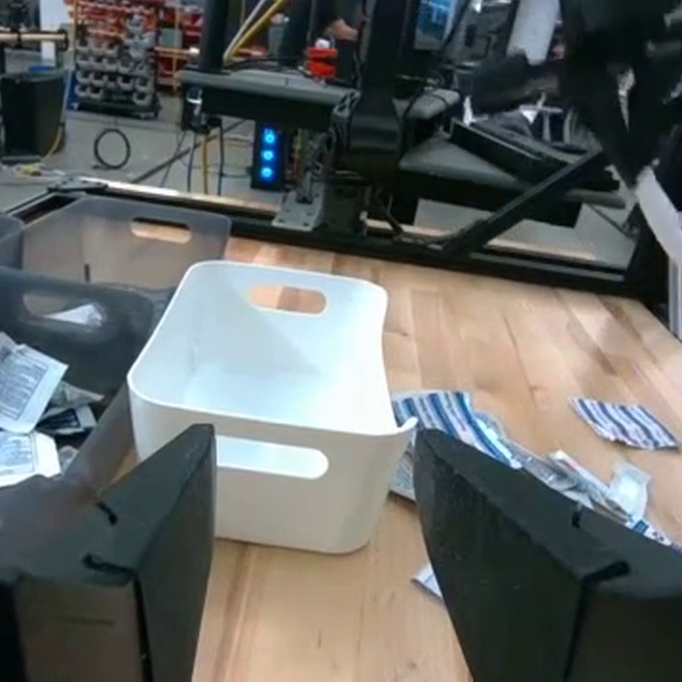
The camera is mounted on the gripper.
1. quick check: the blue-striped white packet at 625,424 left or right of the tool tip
right
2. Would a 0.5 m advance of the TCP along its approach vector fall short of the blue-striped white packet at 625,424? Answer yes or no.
no
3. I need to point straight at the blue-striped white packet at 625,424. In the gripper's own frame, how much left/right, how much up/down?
right: 0.262 m / down: 0.158 m
